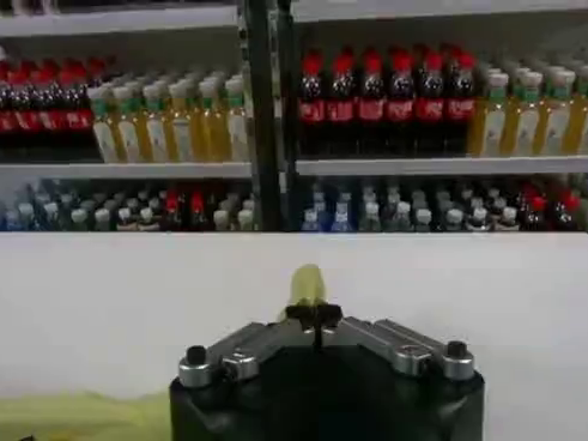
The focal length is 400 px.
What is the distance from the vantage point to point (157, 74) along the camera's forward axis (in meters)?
1.26

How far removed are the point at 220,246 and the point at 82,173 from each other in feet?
2.51

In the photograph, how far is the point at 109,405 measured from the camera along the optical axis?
292 mm

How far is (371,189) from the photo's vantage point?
116.6 cm

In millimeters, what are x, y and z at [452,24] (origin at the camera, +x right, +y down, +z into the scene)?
(456, -562, 1133)

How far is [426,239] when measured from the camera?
503 mm

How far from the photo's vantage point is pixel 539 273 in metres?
0.42

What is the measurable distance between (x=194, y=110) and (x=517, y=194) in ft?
2.97

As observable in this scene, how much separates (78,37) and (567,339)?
1461 millimetres

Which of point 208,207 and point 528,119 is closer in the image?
point 528,119

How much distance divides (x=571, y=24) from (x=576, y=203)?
21.30 inches

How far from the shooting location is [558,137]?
929 mm

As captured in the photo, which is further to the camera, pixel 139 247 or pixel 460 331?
pixel 139 247

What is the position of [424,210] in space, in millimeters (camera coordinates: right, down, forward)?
(351, -27, 1057)

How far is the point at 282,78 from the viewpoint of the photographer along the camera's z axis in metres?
0.89

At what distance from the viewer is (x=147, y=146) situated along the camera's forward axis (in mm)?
1076

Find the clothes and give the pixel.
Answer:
[305, 288]

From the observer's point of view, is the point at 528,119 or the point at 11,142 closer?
the point at 528,119
